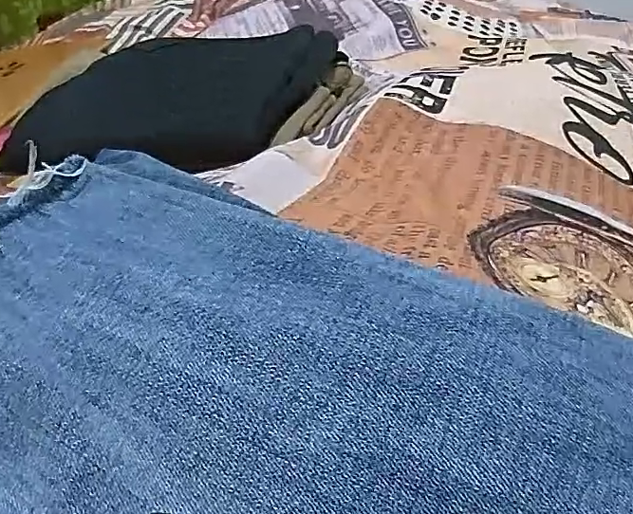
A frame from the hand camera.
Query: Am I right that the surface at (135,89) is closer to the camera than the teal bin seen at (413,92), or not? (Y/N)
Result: not in this picture
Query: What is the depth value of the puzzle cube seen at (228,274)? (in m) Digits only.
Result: not in view
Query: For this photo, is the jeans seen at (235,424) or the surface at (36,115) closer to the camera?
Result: jeans seen at (235,424)
